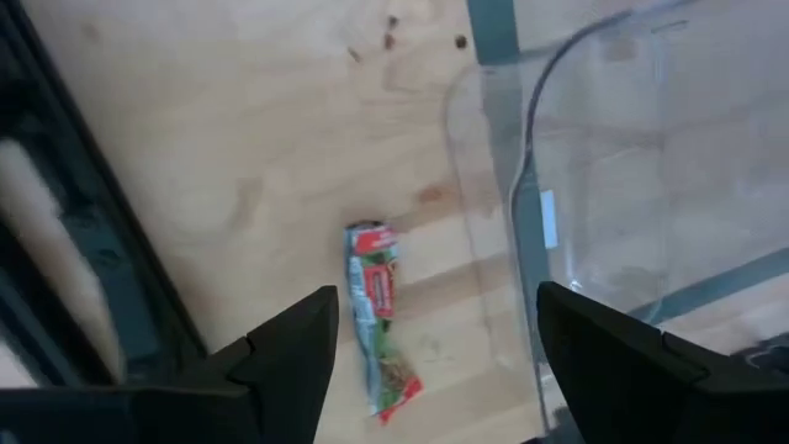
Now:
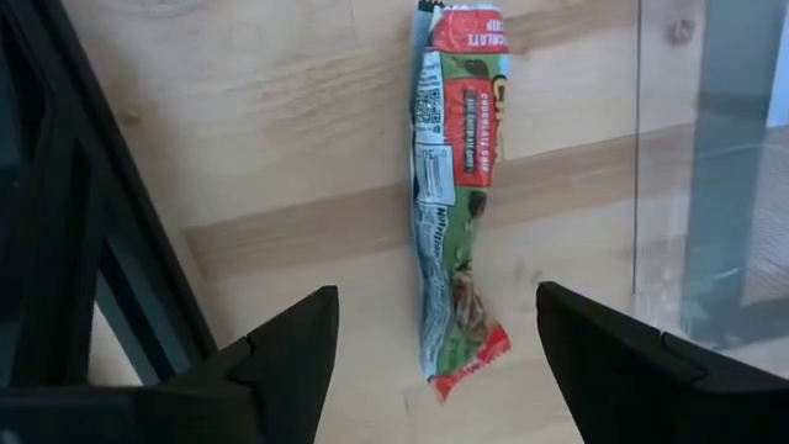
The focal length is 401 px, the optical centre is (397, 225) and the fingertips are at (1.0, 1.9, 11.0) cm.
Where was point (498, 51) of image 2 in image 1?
[389, 244]
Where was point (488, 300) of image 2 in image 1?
[406, 362]
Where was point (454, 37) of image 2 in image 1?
[364, 245]
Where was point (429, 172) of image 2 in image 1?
[360, 308]
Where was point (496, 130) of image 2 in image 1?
[392, 286]
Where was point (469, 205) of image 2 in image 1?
[384, 323]
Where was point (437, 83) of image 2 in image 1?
[358, 269]
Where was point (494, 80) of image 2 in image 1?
[389, 262]
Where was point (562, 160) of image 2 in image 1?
[437, 280]
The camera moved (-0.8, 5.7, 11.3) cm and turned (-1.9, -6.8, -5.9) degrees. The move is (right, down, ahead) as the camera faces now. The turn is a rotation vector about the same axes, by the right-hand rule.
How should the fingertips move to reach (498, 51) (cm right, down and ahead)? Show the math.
In image 1: (389, 244)
Lens distortion: small
Corrected for the turn = (389, 244) rotated by (1.9, 6.8, 5.9) degrees = (435, 232)
Parallax in y = 232 - 51 = 181 px
Pixels from centre = 232 - 225 = 7 px
Depth = (focal length * move down - pixels from centre * move ahead) / parallax = (401 * 5.7 - 7 * 11.3) / 181 = (2285.7 - 79.1) / 181 = 2206.6 / 181 = 12.2 cm
Right of the camera = (x - centre x) * depth / focal length = (498 - 397) * 12.2 / 401 = 3.1 cm
Down from the camera = (y - centre y) * depth / focal length = (51 - 225) * 12.2 / 401 = -5.3 cm
From the fingertips = (right, down, depth) - fingertips = (3.1, -5.3, 12.2) - (1.0, 1.9, 11.0) = (2.1, -7.2, 1.2) cm
Would closing now pinch that exact spot? no
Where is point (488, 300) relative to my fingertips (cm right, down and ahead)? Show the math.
In image 1: (406, 362)
Lens distortion: small
Corrected for the turn = (406, 362) rotated by (1.9, 6.8, 5.9) degrees = (440, 351)
Parallax in y = 351 - 300 = 51 px
Pixels from centre = 351 - 225 = 126 px
Depth = (focal length * move down - pixels from centre * move ahead) / parallax = (401 * 5.7 - 126 * 11.3) / 51 = (2285.7 - 1423.8) / 51 = 861.9 / 51 = 16.9 cm
Right of the camera = (x - centre x) * depth / focal length = (488 - 397) * 16.9 / 401 = 3.8 cm
Down from the camera = (y - centre y) * depth / focal length = (300 - 225) * 16.9 / 401 = 3.2 cm
From the fingertips = (right, down, depth) - fingertips = (3.8, 3.2, 16.9) - (1.0, 1.9, 11.0) = (2.8, 1.3, 5.9) cm
Would closing now pinch that exact spot? no
